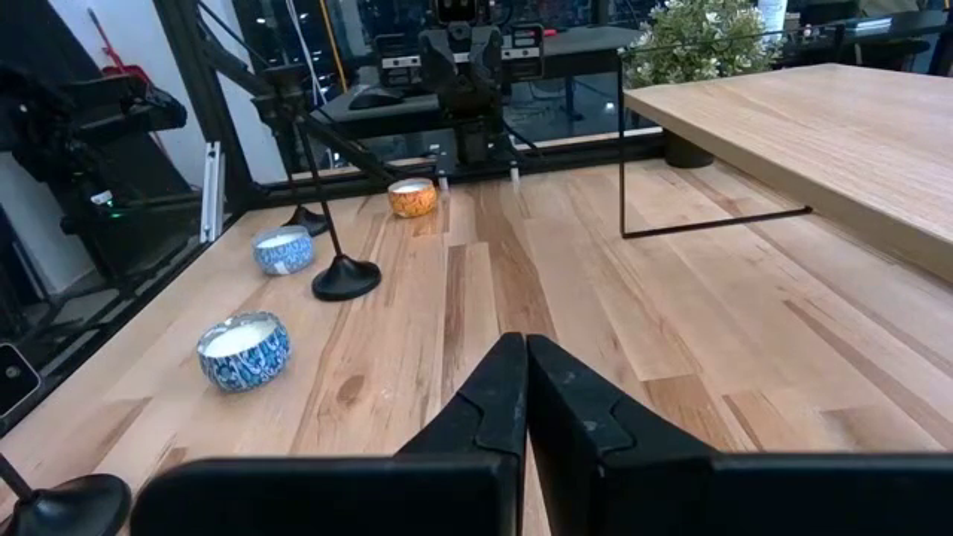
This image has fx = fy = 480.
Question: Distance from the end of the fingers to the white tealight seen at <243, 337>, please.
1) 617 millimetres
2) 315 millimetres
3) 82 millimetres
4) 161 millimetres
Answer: 2

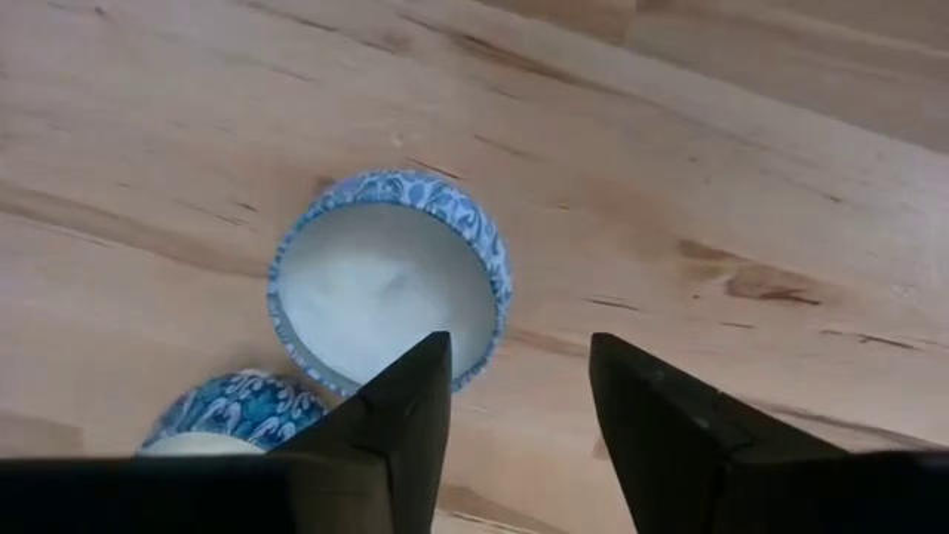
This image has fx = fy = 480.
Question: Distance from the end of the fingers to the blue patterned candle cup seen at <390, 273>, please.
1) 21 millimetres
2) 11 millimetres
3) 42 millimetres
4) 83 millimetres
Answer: 3

